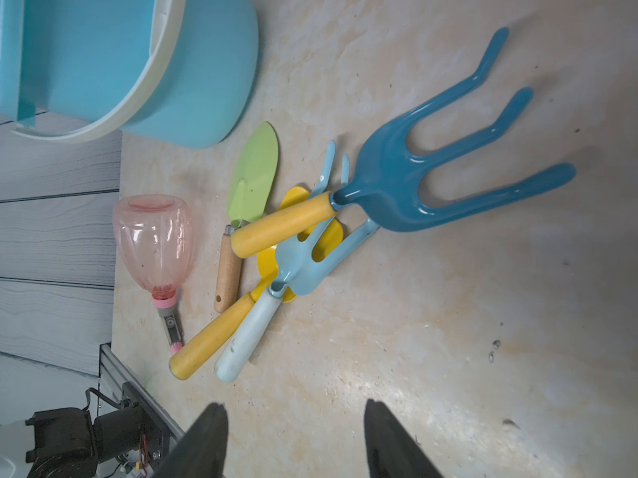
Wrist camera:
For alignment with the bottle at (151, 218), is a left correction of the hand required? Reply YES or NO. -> YES
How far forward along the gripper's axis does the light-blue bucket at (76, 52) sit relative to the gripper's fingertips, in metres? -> 0.149 metres
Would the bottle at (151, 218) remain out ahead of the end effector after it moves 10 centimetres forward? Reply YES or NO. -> YES
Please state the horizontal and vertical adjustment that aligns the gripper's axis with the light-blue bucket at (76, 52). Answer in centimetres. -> left: 14.6 centimetres and up: 12.0 centimetres
